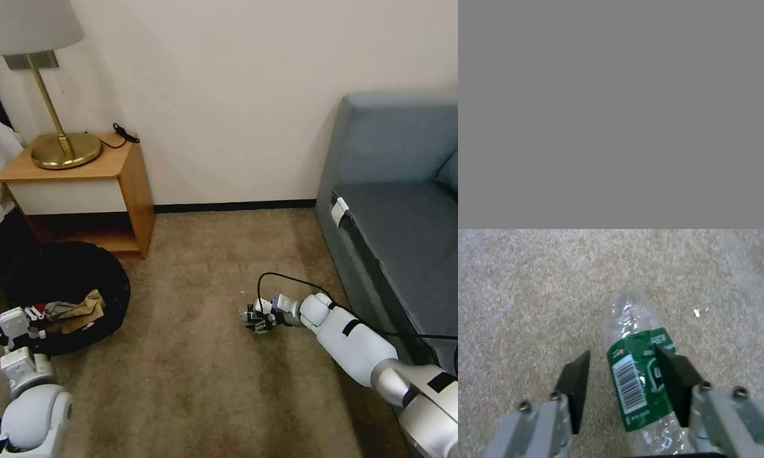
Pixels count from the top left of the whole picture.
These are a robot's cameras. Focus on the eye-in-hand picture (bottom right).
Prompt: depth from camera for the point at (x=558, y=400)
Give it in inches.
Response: 3.1 inches

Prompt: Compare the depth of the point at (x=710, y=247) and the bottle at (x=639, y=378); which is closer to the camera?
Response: the bottle at (x=639, y=378)

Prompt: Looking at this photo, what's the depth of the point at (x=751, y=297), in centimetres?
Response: 24.1 centimetres

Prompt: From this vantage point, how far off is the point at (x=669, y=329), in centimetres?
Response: 19.4 centimetres

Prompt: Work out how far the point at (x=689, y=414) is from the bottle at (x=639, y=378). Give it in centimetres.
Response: 3.9 centimetres

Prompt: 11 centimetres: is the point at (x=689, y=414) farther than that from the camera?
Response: no

